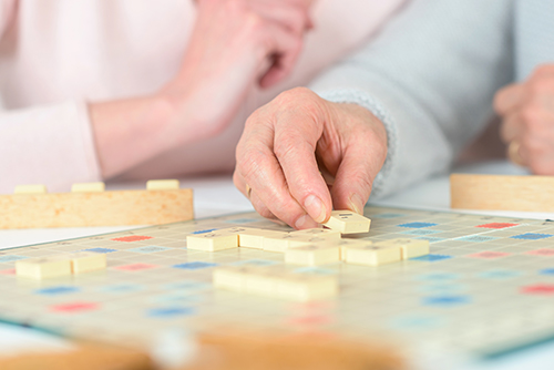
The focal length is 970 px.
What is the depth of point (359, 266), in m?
0.354
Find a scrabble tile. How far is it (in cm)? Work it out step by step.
Location: (372, 254)
Edge pixels: (346, 255), (400, 254)
Size in pixels = √((400 - 346)² + (255 - 254)²) = 54 px
True size ≈ 2.0 cm
Depth = focal length · true size / size in pixels = 970 · 2.0 / 54 = 35.9 cm
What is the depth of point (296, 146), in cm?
42.0
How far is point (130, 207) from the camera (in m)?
0.476
